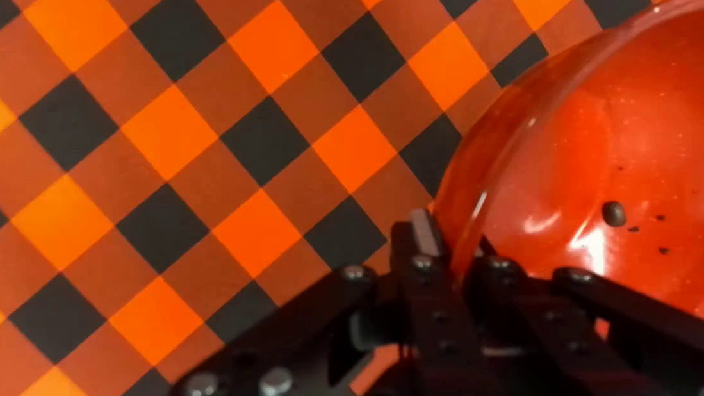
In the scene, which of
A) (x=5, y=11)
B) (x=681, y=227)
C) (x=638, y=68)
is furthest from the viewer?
(x=5, y=11)

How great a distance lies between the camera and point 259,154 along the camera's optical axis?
11.38 inches

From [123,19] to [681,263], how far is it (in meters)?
0.314

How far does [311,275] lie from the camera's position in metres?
0.304

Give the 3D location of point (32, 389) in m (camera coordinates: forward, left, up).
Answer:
(0.284, 0.193, -0.116)

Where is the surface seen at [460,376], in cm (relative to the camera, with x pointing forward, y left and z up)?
(8.1, -1.8, -3.0)

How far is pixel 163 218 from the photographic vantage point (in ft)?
0.933

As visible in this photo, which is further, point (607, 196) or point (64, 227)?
point (64, 227)

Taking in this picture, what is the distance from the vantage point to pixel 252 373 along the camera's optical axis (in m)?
0.086

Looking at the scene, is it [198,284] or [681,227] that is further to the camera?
[198,284]

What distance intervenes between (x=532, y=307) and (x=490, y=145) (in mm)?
51

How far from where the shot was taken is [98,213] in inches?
10.94

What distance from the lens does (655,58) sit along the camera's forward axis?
0.570 ft

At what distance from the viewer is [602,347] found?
0.303 feet

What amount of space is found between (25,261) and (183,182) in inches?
4.01

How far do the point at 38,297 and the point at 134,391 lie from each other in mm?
82

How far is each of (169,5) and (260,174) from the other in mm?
112

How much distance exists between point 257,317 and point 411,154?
14.4 centimetres

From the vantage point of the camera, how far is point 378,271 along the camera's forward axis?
31.1cm

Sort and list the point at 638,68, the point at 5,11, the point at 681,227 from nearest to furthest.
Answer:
1. the point at 638,68
2. the point at 681,227
3. the point at 5,11

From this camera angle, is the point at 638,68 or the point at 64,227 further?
the point at 64,227

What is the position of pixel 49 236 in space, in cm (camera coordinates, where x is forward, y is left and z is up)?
(27.5, 17.9, -2.3)

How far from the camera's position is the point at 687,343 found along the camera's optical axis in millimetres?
102
